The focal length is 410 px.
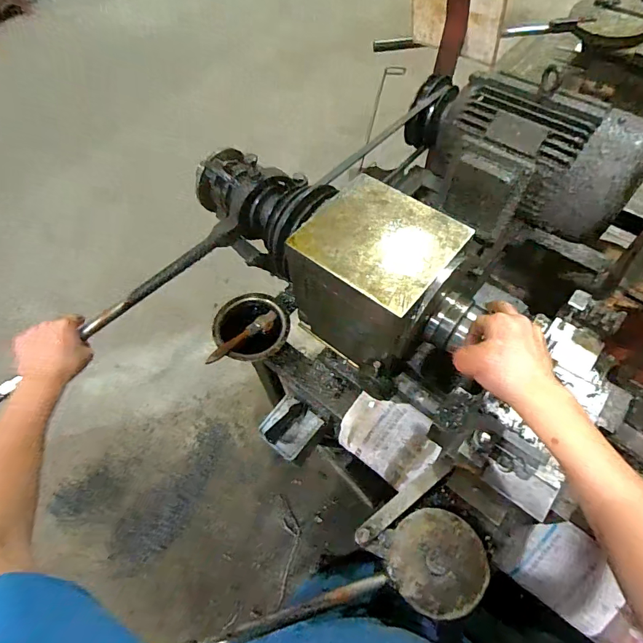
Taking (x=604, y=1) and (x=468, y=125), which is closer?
(x=468, y=125)

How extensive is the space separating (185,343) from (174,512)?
0.599 m

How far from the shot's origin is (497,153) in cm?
59.7

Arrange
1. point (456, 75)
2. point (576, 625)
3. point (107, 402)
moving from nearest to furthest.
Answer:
point (576, 625) < point (456, 75) < point (107, 402)

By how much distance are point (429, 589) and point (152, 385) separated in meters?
1.294

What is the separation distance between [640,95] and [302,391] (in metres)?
1.419

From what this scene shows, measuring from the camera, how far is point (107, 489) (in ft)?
4.361

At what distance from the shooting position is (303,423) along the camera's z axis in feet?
2.405

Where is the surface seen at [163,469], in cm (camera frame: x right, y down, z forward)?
(-53.6, 50.2, 137.9)

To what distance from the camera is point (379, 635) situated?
384mm

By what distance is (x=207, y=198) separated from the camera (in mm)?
650

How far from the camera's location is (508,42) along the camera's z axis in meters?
1.242

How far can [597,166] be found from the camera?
1.903 ft

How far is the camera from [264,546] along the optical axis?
1.229 m

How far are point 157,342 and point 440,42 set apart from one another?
4.128ft

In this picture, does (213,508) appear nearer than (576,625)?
No

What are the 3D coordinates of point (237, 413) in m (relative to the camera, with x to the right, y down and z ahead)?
(-0.311, 0.341, 1.506)

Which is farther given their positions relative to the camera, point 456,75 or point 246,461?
point 246,461

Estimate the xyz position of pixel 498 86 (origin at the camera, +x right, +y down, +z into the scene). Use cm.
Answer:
(28.0, -37.0, 64.1)

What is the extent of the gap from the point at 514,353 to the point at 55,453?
138.8 centimetres

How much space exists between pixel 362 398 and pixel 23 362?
476 millimetres

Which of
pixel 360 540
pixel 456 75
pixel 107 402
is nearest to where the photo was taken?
pixel 360 540

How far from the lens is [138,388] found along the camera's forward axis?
1.451 m
